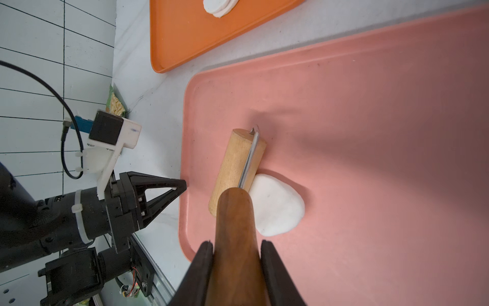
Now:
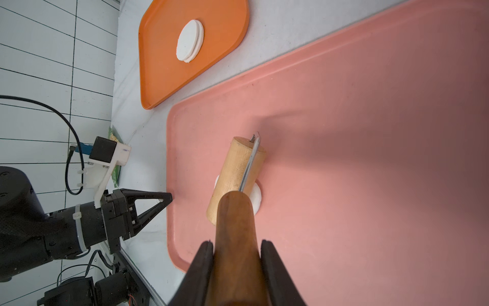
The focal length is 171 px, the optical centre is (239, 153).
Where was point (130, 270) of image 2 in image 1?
[134, 244]
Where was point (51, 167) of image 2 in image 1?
[45, 124]
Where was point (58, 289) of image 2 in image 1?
[60, 260]
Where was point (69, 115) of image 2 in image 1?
[62, 64]
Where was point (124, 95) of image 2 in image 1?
[129, 49]
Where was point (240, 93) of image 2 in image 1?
[295, 75]
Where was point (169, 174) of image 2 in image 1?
[184, 158]
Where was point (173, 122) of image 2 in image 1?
[192, 95]
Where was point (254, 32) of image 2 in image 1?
out of view
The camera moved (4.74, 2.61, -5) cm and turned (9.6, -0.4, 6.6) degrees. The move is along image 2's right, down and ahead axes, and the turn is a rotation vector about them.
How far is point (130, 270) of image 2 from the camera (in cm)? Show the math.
In image 1: (134, 244)
Lens distortion: small, but non-square pixels can throw off triangulation
Depth ≈ 40.2 cm
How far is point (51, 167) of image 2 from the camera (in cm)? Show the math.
In image 1: (45, 124)
Lens distortion: small
With the camera's turn undone = (45, 124) rotated by (-9.6, 0.4, -6.6) degrees = (48, 175)
Disparity in y = 175 - 167 = 8 px, too small to triangulate
Depth ≈ 50.3 cm
